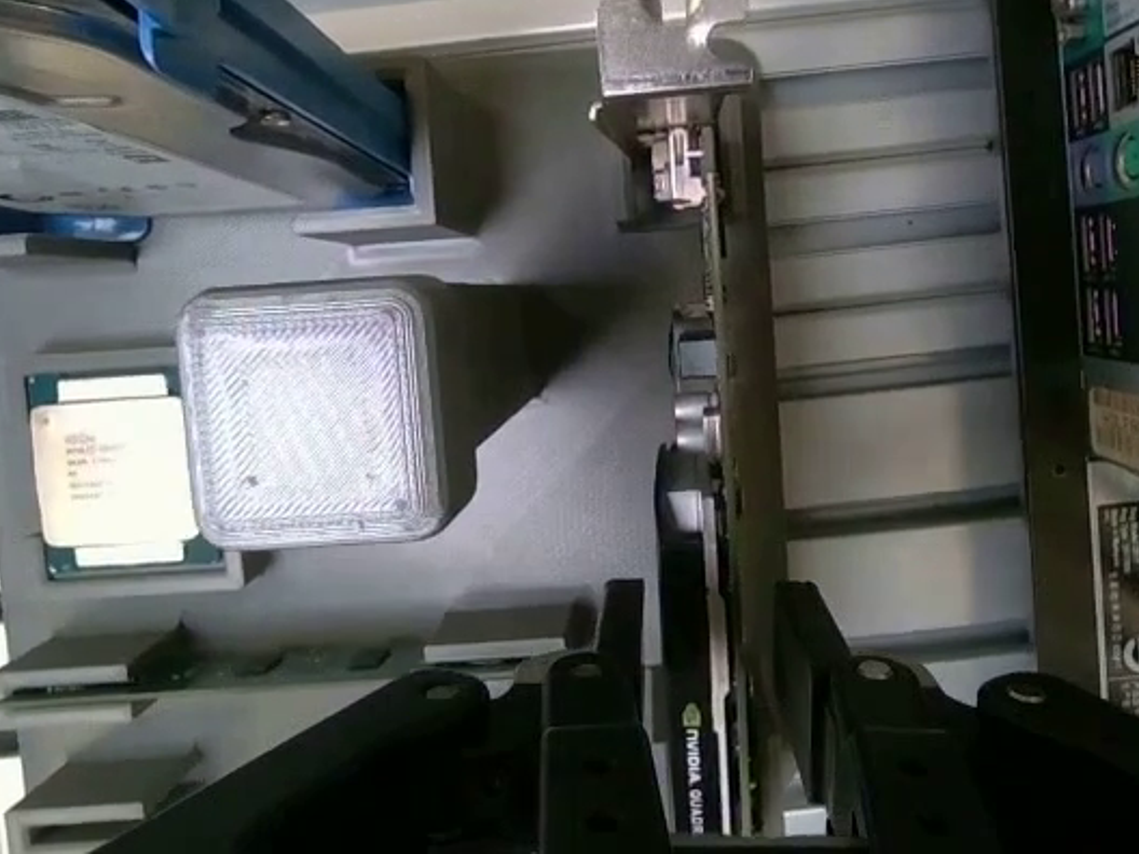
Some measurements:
If a tool sweeps the processor leftward in the camera image, does the processor get closer to the pale square block seen at (309,412)?
Answer: No.
Suppose a gust pushed the hard drive rightward in the camera's view. Would that bring it nearer to the pale square block seen at (309,412) side to side?
Answer: Yes.
Facing the same way as the lens, would the processor be off to your right or left?
Answer: Left.
If the lens is focused on the processor, should I tell the photographer to turn the focus nearer or farther to sharpen the pale square block seen at (309,412)?
Answer: Nearer.
